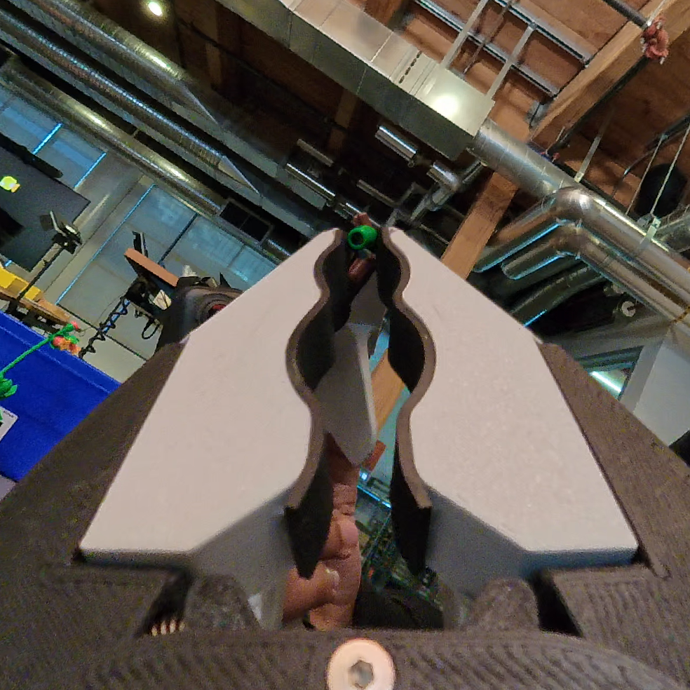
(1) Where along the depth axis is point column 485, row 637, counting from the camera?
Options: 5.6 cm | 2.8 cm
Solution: 5.6 cm
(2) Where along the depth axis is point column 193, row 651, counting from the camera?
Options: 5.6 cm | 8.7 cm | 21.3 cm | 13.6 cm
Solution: 5.6 cm
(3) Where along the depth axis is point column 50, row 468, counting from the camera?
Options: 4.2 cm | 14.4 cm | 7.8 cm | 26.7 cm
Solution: 7.8 cm
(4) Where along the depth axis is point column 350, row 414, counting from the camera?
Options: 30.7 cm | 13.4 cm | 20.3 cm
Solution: 20.3 cm
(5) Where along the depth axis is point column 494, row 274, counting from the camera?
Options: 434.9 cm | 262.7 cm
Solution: 434.9 cm
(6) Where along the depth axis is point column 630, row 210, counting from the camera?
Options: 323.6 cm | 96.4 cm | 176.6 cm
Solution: 323.6 cm
